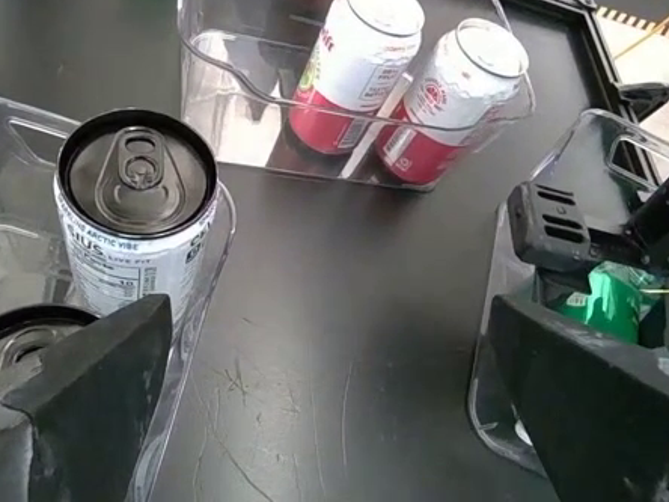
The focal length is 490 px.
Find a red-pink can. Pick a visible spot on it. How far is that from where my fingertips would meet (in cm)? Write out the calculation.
Where the fingertips would meet: pixel (333, 315), depth ≈ 10.9 cm
Red-pink can: pixel (466, 82), depth ≈ 32.2 cm
Forward = object depth − fingertip depth = 32.2 − 10.9 = 21.3 cm
Right of the fingertips ≈ 10.9 cm
Down from the fingertips ≈ -11.8 cm
Distance = √(forward² + right² + down²) = √(21.3² + 10.9² + (-11.8)²) = 26.7 cm
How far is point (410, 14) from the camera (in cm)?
31.7
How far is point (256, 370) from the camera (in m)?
0.307
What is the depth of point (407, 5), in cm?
32.0
